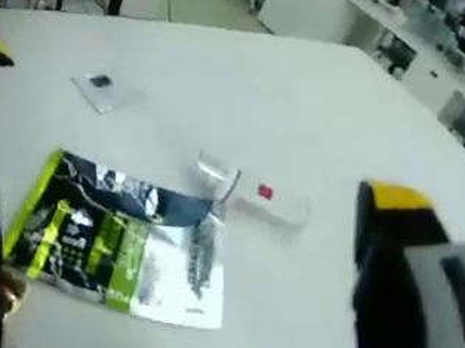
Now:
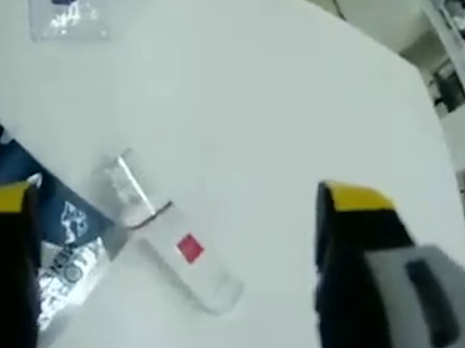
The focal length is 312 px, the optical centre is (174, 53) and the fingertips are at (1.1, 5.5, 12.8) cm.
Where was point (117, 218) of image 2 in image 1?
[213, 197]
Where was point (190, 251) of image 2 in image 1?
[266, 193]
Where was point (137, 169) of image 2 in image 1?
[211, 159]
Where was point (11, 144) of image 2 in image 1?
[125, 180]
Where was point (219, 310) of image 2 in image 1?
[302, 223]
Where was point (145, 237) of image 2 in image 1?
[237, 197]
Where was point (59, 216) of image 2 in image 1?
[180, 209]
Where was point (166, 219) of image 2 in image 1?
[244, 180]
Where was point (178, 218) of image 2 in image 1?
[250, 178]
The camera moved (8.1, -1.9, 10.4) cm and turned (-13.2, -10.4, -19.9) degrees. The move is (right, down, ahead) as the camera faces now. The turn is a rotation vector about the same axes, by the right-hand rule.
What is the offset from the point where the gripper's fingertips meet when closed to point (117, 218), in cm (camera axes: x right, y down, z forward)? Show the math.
Same point in image 1: (213, 197)
Lens distortion: large, but it has little effect on this depth
With the camera's turn undone = (213, 197) rotated by (13.2, 10.4, 19.9) degrees = (229, 134)
Disparity in x = 229 - 117 = 112 px
Pixels from centre = 229 - 174 = 55 px
Depth = (focal length · move right - pixels from centre · move ahead) / disparity = (312 · 8.1 - 55 · 10.4) / 112 = (2527.2 - 572) / 112 = 1955.2 / 112 = 17.5 cm
Right of the camera ≈ -3.6 cm
Down from the camera ≈ 10.4 cm
From the fingertips = (right, down, depth) - fingertips = (-3.6, 10.4, 17.5) - (1.1, 5.5, 12.8) = (-4.7, 4.9, 4.7) cm
Would closing now pinch that exact spot? no
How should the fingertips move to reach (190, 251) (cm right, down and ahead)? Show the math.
Same point in image 1: (266, 193)
Lens distortion: large, but it has little effect on this depth
With the camera's turn undone = (266, 193) rotated by (13.2, 10.4, 19.9) degrees = (279, 151)
Disparity in y = 151 - 251 = -100 px
Pixels from centre = 151 - 53 = 98 px
Depth = (focal length · move down - pixels from centre · move ahead) / disparity = (312 · (-1.9) - 98 · 10.4) / (-100) = (-592.8 - 1019.2) / (-100) = -1612 / (-100) = 16.1 cm
Right of the camera ≈ 1.0 cm
Down from the camera ≈ 11.9 cm
From the fingertips = (right, down, depth) - fingertips = (1.0, 11.9, 16.1) - (1.1, 5.5, 12.8) = (-0.1, 6.4, 3.3) cm
Would closing now pinch that exact spot? no
